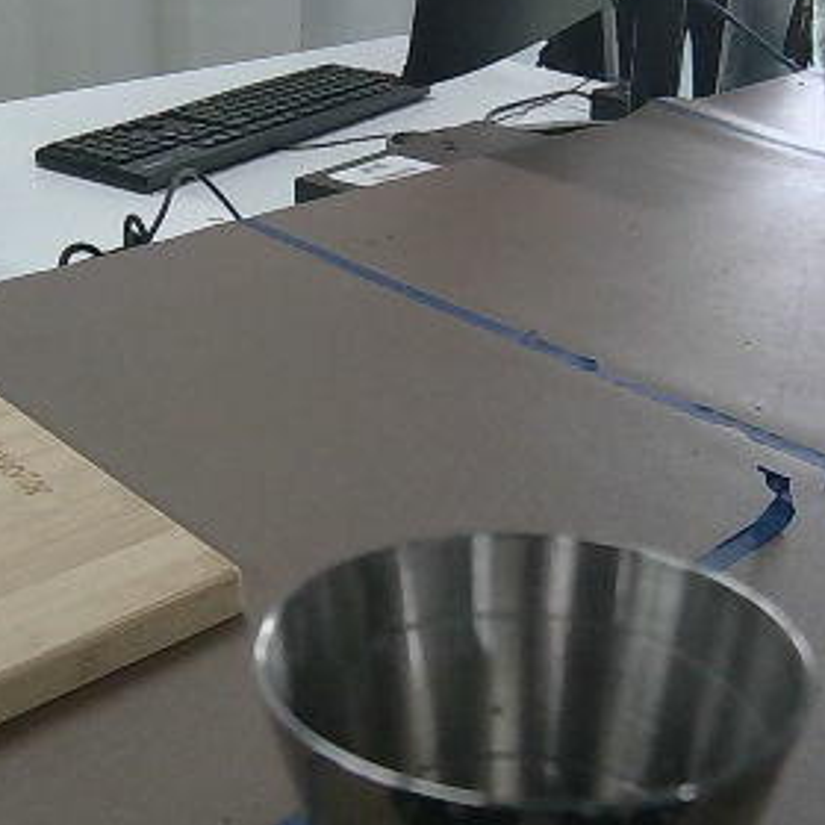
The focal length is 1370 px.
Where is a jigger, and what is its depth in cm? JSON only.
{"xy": [540, 729], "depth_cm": 14.5}
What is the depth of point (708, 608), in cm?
13.6
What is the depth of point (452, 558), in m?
0.141
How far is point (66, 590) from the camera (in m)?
0.431
